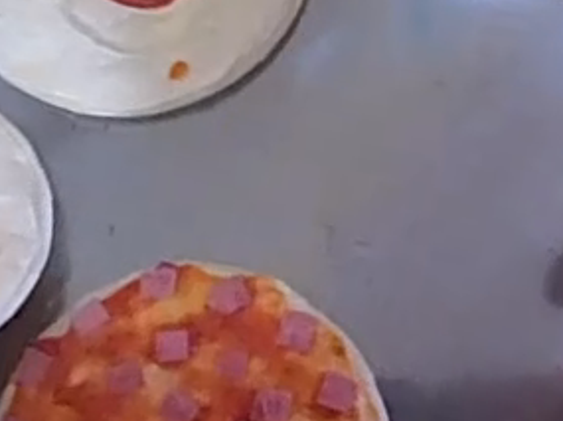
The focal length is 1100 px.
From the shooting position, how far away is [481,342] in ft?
3.659

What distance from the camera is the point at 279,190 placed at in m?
1.098

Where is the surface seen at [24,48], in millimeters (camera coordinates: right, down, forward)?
(-141, -90, 622)

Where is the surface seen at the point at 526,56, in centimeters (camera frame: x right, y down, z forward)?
(25.7, -16.2, 113.6)

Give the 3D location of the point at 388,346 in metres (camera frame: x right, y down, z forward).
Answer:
(0.105, 0.133, 1.080)

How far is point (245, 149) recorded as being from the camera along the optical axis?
1093 mm

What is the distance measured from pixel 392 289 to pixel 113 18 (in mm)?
560

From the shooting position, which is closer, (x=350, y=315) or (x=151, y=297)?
(x=151, y=297)

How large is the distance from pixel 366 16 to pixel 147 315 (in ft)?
2.012

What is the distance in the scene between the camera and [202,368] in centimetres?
55.8

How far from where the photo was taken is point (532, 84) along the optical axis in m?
1.139

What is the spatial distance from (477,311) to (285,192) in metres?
0.232

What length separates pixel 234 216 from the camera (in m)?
1.081

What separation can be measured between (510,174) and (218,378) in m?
0.659

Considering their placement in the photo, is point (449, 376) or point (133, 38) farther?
point (449, 376)

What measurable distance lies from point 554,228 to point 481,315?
0.123m

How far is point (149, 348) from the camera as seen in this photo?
564 millimetres

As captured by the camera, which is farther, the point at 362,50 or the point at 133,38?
the point at 362,50

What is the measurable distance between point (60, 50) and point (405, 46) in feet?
1.860

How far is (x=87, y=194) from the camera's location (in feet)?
3.401

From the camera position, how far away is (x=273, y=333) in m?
0.558
